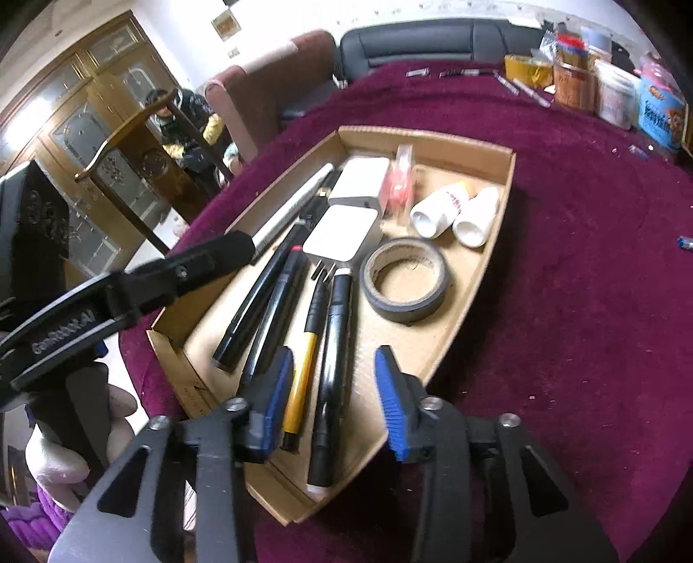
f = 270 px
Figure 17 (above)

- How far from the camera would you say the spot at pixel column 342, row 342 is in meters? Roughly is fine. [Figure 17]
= 0.15
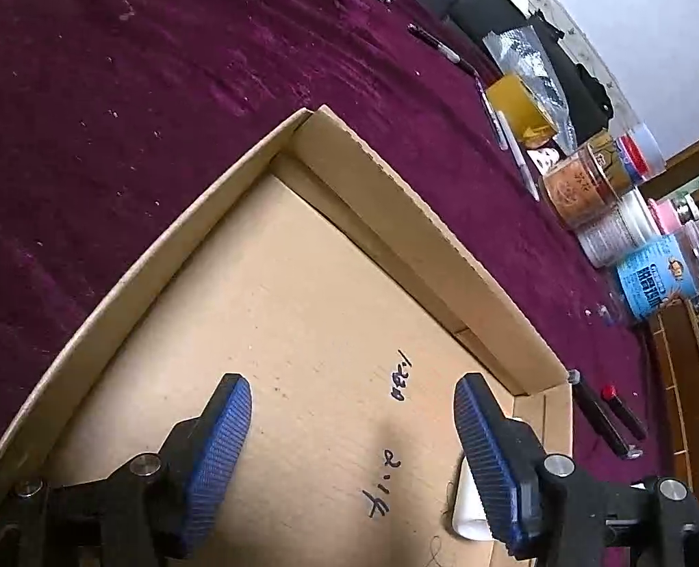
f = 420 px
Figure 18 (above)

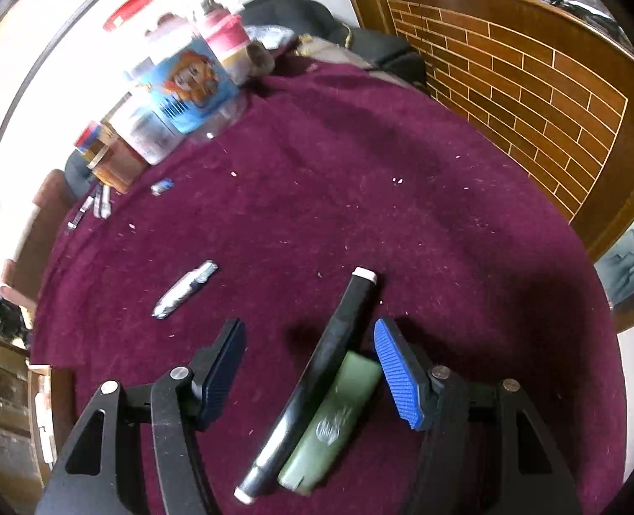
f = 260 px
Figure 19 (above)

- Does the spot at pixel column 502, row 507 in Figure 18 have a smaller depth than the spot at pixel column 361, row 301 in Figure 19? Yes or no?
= Yes.
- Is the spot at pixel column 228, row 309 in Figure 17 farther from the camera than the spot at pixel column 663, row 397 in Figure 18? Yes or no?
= No.
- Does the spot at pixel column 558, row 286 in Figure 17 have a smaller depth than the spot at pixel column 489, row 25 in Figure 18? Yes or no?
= Yes.
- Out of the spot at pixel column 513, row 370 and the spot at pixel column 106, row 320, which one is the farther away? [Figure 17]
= spot at pixel column 513, row 370
